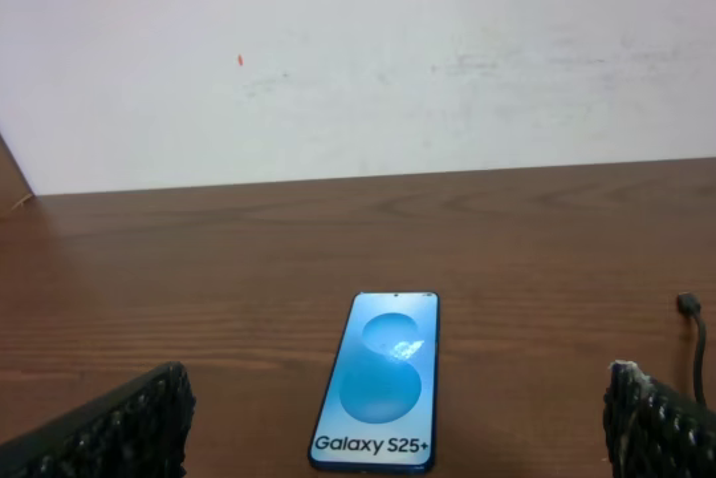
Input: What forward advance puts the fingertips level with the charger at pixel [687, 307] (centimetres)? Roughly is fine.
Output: 22 centimeters or so.
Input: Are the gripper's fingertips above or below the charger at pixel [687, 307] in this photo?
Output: In the photo, the gripper's fingertips are below the charger at pixel [687, 307].
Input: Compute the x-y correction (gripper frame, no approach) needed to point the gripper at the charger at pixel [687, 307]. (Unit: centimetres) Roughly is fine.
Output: The gripper should go 23 centimeters right and 13 centimeters down.
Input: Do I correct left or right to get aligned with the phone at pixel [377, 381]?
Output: Easy: left.
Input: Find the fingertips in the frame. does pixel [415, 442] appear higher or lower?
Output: Pixel [415, 442] is lower in the frame.
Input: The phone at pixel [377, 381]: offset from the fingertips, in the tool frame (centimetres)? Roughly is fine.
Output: The fingertips will meet the phone at pixel [377, 381] after a gripper-frame move of 2 centimeters left, 15 centimeters down and 15 centimeters forward.
